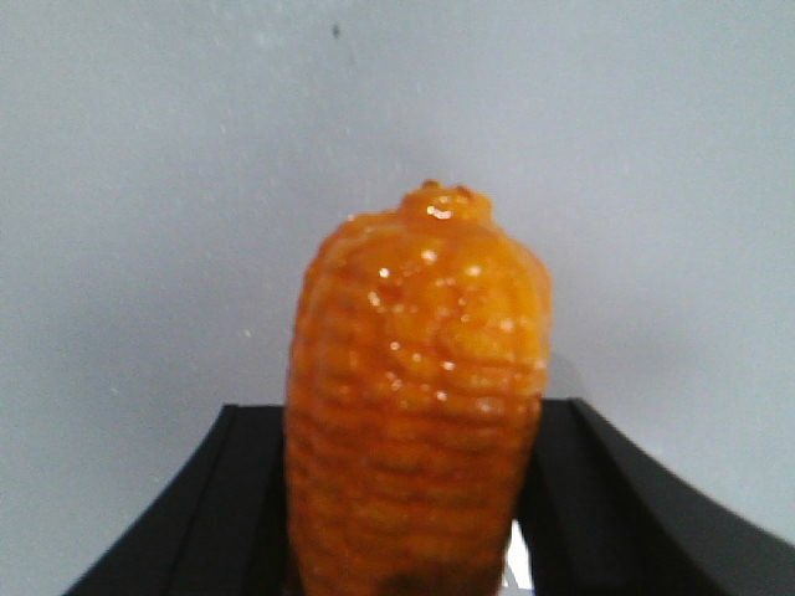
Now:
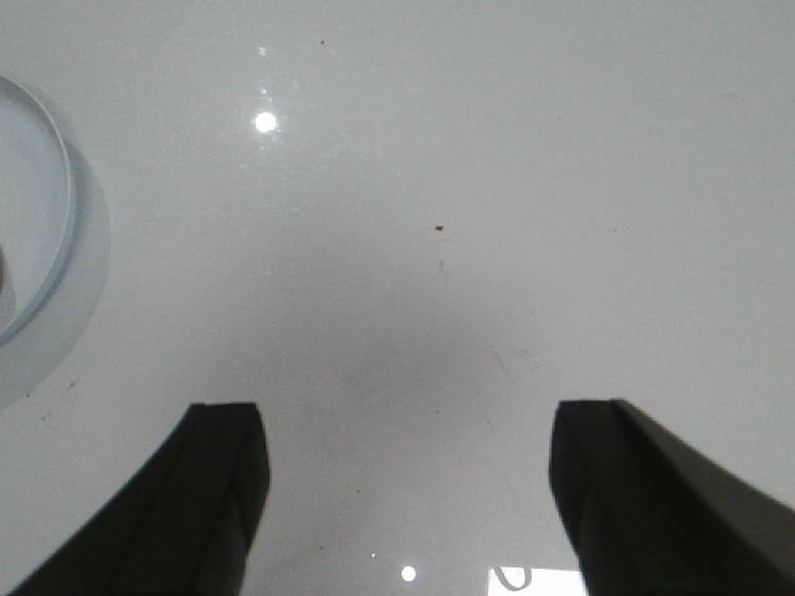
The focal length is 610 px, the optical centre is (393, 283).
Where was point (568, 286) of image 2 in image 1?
out of view
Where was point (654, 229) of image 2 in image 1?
out of view
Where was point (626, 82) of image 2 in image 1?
out of view
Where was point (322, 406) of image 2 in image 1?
out of view
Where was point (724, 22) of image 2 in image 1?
out of view
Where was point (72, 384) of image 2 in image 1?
out of view
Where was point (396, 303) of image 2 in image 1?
out of view
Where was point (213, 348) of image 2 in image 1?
out of view
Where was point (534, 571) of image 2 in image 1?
out of view
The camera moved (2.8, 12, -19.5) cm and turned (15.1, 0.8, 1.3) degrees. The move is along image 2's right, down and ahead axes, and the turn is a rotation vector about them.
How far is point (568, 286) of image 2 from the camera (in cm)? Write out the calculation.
In image 1: out of view, so can't triangulate
Estimated depth ≈ 31.7 cm
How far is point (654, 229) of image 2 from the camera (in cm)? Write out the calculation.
In image 1: out of view, so can't triangulate
Estimated depth ≈ 32.1 cm
